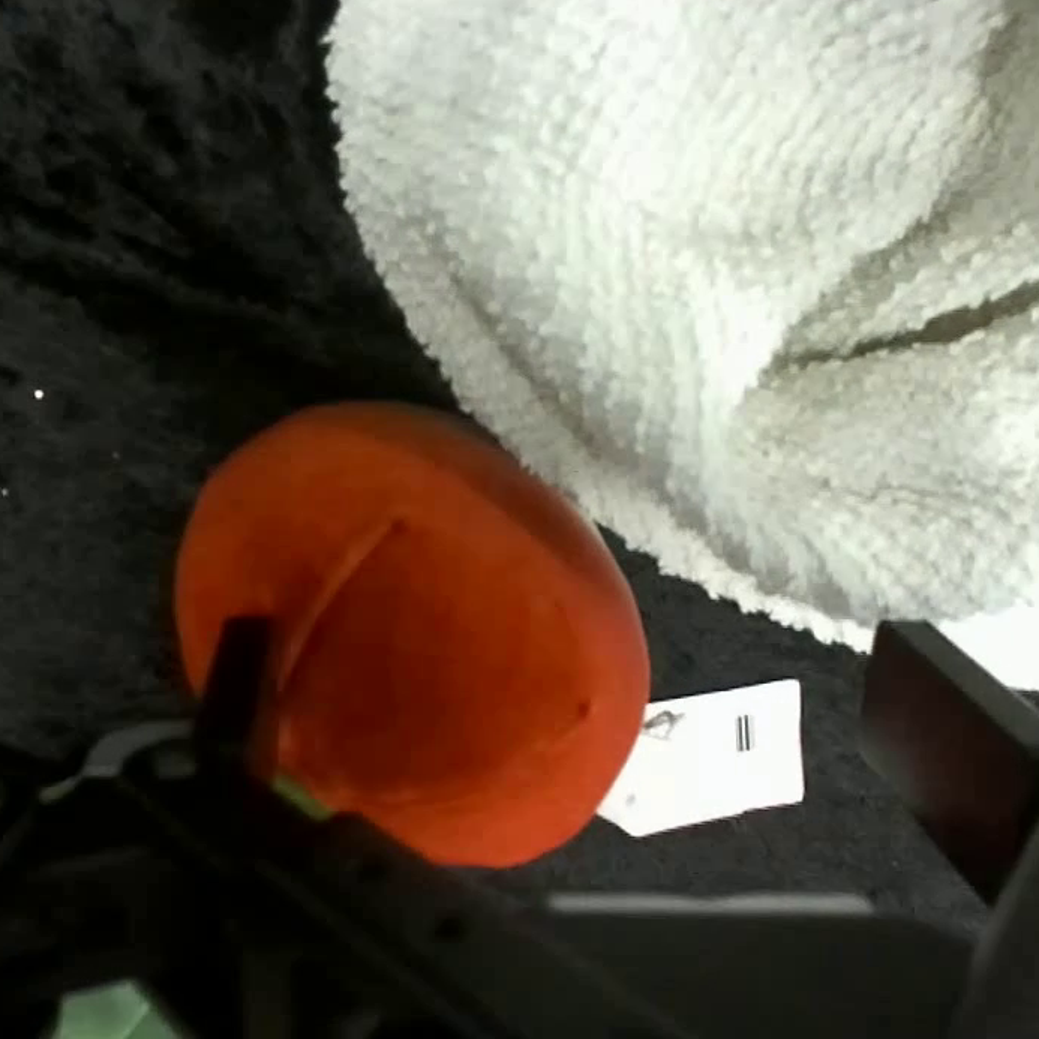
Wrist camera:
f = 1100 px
width of the red plush seen at 380,534? In centimetres, please. A rough figure will do.
Answer:
8 centimeters
Identify the one closer to the camera: the white tag seen at 712,766 or the red plush seen at 380,534.
Answer:
the red plush
Along the viewing direction, how far away is the white terry towel seen at 772,194? In centimetres, please. A rough figure will do.
Answer:
16 centimeters
